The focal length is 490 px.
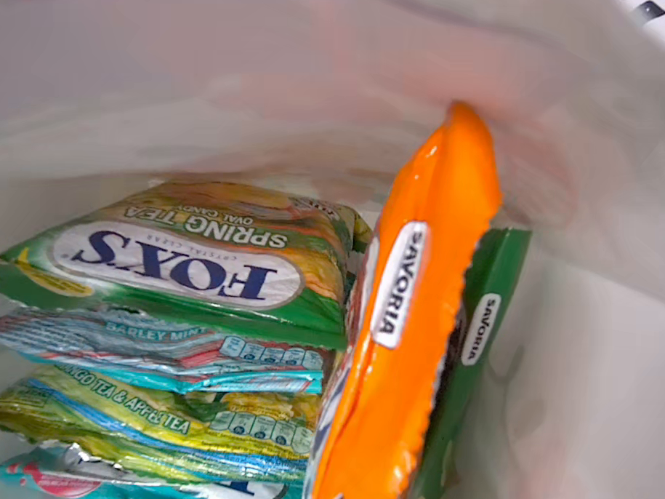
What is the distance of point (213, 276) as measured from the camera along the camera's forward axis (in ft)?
0.566

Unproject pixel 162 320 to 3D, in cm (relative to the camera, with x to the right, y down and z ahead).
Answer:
(-5.8, 2.4, 16.8)

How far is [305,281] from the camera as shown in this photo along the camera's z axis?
0.173m

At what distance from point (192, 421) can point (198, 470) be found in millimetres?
18

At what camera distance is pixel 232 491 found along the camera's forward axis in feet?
0.612

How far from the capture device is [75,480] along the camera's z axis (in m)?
0.184

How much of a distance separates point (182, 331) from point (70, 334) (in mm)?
40

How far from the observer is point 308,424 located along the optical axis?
18.2 centimetres

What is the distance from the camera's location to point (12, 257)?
0.176 meters

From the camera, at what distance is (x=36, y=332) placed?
7.05 inches

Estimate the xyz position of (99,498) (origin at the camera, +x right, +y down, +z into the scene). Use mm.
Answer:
(-90, 90, 182)

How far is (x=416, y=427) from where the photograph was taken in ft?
0.239

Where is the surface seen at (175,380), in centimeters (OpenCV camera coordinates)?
(-5.7, 4.5, 17.6)

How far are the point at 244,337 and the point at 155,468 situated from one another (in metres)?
0.059

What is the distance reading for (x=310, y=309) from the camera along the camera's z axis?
16.6 centimetres
